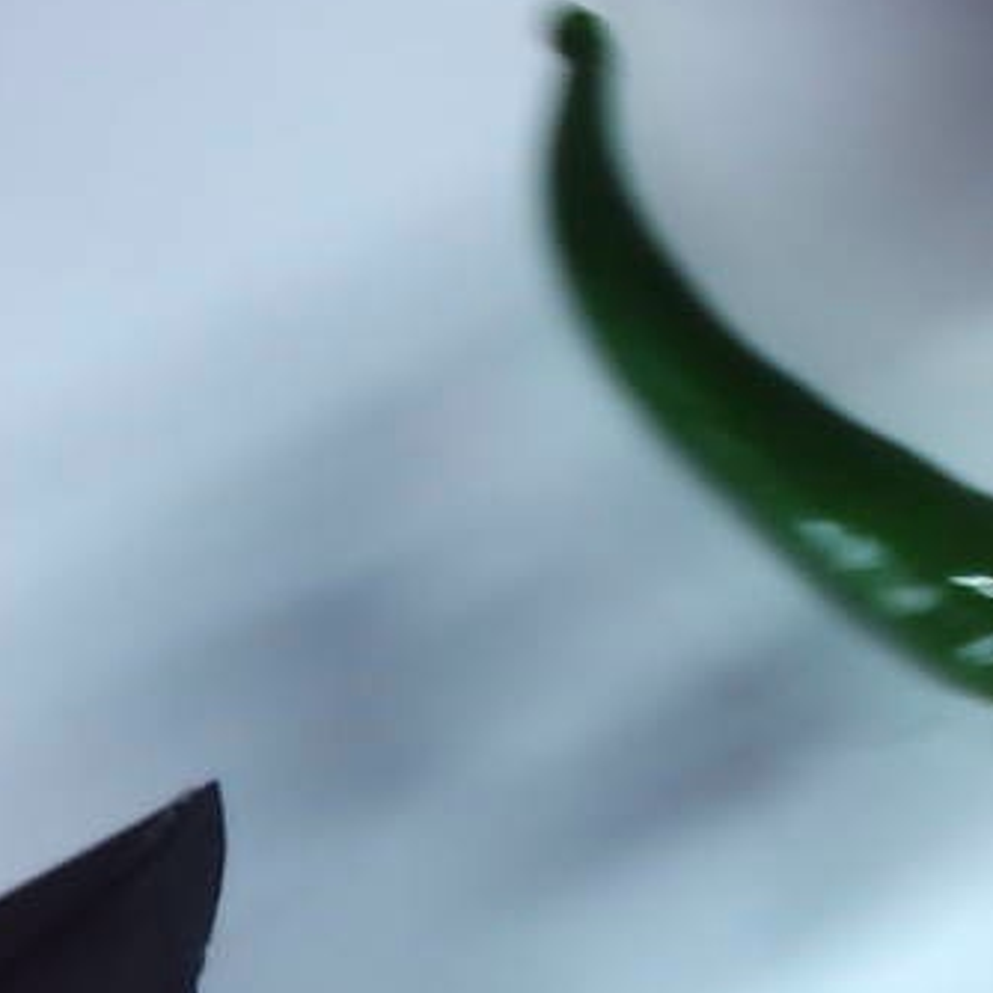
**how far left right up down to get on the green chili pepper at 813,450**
26 mm right, 10 mm up

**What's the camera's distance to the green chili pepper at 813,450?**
223 mm

